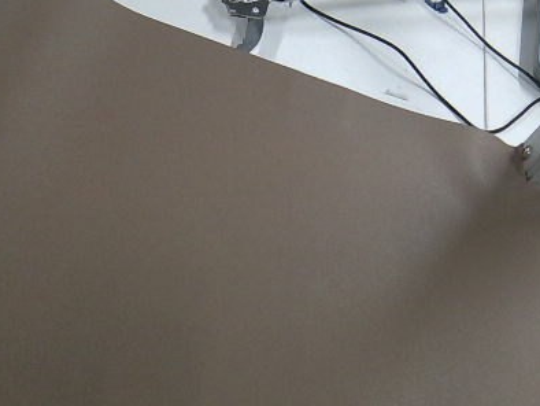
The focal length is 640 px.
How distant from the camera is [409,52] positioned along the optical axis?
649 millimetres

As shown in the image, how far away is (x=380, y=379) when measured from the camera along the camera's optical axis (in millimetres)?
314

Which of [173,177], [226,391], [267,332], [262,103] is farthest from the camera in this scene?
[262,103]

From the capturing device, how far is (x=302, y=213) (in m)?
0.362

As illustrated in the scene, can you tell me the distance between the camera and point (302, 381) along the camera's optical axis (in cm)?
30.2

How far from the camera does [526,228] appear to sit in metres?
0.402

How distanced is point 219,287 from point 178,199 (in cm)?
5.5

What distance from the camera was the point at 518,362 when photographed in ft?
1.126

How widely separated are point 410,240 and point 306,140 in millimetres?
88

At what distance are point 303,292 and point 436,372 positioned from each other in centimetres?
8.1

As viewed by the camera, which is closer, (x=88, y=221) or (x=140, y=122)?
(x=88, y=221)

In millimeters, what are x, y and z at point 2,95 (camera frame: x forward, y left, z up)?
(351, 142, 57)

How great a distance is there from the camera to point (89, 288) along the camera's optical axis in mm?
301

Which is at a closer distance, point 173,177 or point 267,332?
point 267,332

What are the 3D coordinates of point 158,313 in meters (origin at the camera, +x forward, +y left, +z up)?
(0.303, 0.053, -0.053)

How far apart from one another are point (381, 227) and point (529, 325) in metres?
0.103

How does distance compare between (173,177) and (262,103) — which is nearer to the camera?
(173,177)

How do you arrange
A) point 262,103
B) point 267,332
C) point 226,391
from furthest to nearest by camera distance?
point 262,103, point 267,332, point 226,391

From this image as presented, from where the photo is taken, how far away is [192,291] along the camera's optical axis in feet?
1.032

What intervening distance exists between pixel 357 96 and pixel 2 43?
217mm

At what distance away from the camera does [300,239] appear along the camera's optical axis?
35.1 centimetres

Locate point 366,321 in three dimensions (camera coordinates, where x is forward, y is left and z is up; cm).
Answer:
(33.2, -5.1, -6.3)

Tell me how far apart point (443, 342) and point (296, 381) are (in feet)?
0.293
